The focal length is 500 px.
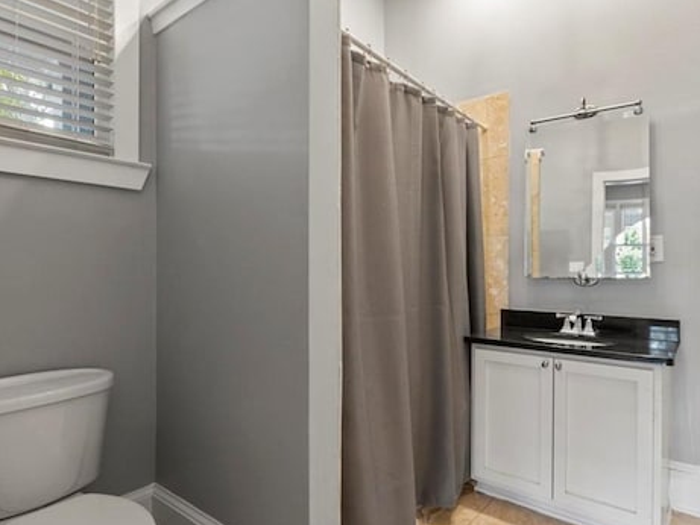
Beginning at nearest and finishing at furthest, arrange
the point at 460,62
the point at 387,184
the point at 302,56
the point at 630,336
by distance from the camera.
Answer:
1. the point at 302,56
2. the point at 387,184
3. the point at 630,336
4. the point at 460,62

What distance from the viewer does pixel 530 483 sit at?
2065 millimetres

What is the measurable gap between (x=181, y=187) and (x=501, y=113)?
1.67 metres

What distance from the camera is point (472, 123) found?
99.0 inches

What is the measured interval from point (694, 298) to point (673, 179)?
1.72 feet

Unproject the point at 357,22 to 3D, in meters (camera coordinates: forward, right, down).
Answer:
(3.07, 0.05, -1.44)

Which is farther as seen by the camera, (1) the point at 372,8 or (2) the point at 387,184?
(1) the point at 372,8

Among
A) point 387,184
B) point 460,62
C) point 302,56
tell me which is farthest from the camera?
point 460,62

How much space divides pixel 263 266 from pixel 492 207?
1.51 m

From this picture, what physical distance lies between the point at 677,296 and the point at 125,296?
2299 mm

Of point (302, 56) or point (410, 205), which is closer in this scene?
point (302, 56)

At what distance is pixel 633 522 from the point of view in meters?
1.81

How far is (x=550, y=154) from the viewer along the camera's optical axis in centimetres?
248

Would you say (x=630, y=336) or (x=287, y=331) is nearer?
(x=287, y=331)

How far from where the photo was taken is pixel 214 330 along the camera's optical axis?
176 cm

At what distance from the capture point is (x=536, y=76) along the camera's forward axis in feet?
8.33

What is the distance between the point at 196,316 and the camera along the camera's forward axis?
1838 mm

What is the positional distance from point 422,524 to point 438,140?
5.34ft

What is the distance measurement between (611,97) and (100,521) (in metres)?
2.60

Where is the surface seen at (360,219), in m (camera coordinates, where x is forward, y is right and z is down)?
(1.78, 0.04, -0.15)

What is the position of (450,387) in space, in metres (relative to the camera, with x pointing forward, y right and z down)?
(2.08, 0.42, 0.53)

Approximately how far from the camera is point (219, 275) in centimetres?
175

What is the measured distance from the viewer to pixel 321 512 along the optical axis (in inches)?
57.8
